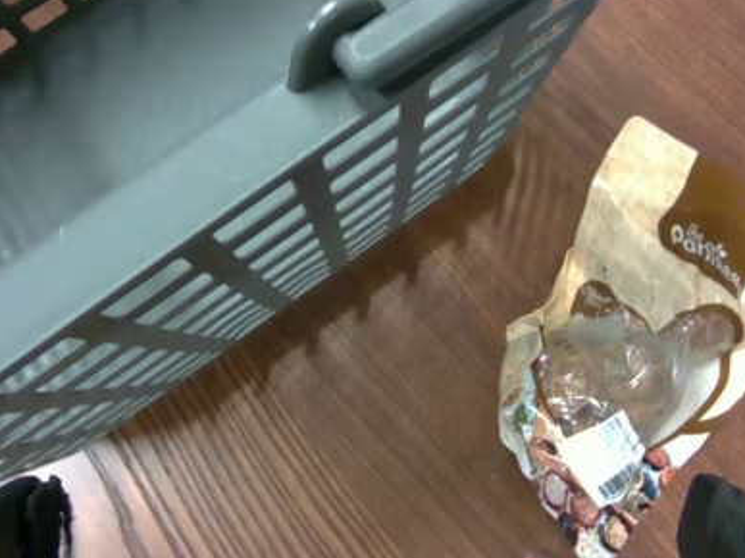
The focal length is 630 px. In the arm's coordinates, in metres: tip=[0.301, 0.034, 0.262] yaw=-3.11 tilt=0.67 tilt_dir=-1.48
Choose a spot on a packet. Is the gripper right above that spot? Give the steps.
Packet: pixel (699, 272)
Where the gripper would land: (385, 448)
Error right in the image ~ 0.169 m
Error up in the image ~ 0.095 m
Image right, in the arm's axes = (cos(yaw), sin(yaw)) = (cos(-3.11), sin(-3.11)) = (-1.000, -0.032)
Image up, in the arm's axes = (-sin(yaw), cos(yaw)) = (0.032, -1.000)
Move = error right * image right + error up * image up = 0.169 * (-1.000, -0.032) + 0.095 * (0.032, -1.000) = (-0.166, -0.100) m
Goal = tip + move = (0.301, 0.034) + (-0.166, -0.100) = (0.135, -0.066) m
Length of the move = sqrt((-0.166)**2 + (-0.100)**2) = 0.194 m
Lined up (within 0.02 m)? 0.194 >= 0.02, so no
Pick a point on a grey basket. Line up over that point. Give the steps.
Grey basket: pixel (27, 224)
Where the gripper would land: (385, 448)
Error right in the image ~ -0.215 m
Error up in the image ~ 0.128 m
Image right, in the arm's axes = (cos(yaw), sin(yaw)) = (cos(-3.11), sin(-3.11)) = (-1.000, -0.032)
Image up, in the arm's axes = (-sin(yaw), cos(yaw)) = (0.032, -1.000)
Move = error right * image right + error up * image up = -0.215 * (-1.000, -0.032) + 0.128 * (0.032, -1.000) = (0.219, -0.121) m
Goal = tip + move = (0.301, 0.034) + (0.219, -0.121) = (0.520, -0.087) m
Length of the move = sqrt(0.219**2 + (-0.121)**2) = 0.250 m
Lined up before the move (within 0.02 m)? 0.250 >= 0.02, so no
